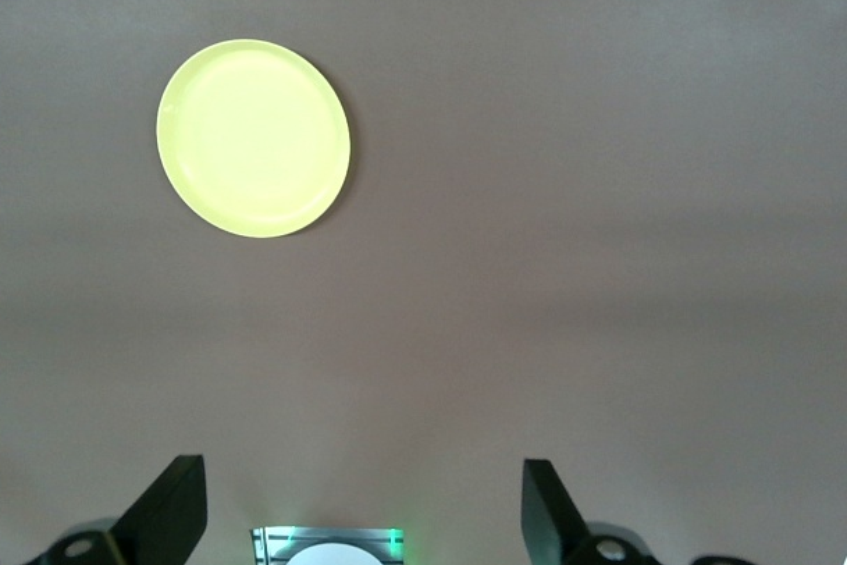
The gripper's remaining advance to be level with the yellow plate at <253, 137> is 384 mm.
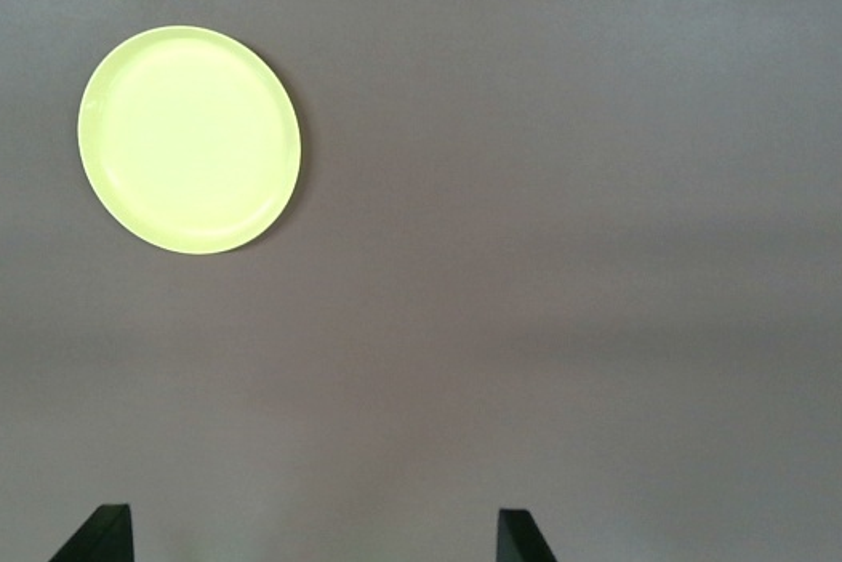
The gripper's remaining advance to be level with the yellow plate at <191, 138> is 384 mm.
